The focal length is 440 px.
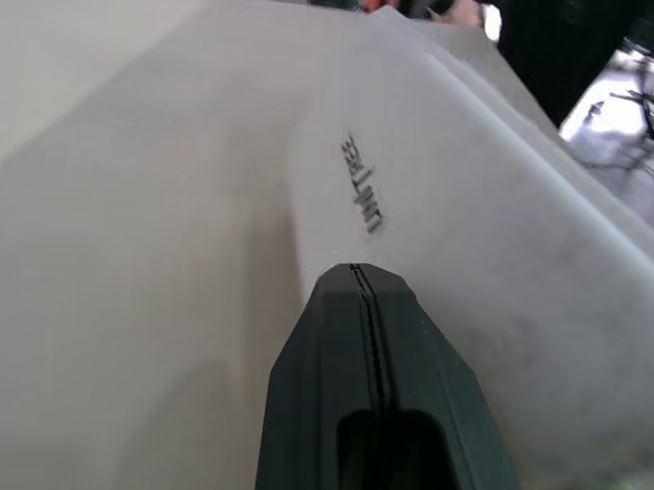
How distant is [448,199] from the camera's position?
0.098 m

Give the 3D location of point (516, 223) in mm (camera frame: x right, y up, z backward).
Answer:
(36, 4, -84)

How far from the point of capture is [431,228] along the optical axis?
3.93 inches

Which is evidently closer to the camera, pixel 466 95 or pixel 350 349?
pixel 350 349

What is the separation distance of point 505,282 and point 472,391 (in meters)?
0.025

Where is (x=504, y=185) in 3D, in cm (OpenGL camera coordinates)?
(3.6, 1.2, -8.9)

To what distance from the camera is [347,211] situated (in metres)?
0.130

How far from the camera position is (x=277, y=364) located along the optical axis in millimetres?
67

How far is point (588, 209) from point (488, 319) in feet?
0.085

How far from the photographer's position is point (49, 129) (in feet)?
0.889

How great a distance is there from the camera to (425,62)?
4.83 inches

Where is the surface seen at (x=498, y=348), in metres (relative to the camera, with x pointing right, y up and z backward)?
(0.030, -0.018, -0.078)

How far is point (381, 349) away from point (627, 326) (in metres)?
0.038

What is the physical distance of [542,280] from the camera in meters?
0.078

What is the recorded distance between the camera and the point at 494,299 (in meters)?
0.082

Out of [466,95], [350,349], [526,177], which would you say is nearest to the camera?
[350,349]

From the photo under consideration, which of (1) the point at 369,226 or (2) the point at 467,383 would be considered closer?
(2) the point at 467,383

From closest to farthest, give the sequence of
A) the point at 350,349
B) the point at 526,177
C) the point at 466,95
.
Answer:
1. the point at 350,349
2. the point at 526,177
3. the point at 466,95

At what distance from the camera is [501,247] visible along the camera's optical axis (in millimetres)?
85

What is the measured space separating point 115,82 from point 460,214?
327 millimetres

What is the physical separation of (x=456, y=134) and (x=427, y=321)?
0.050m
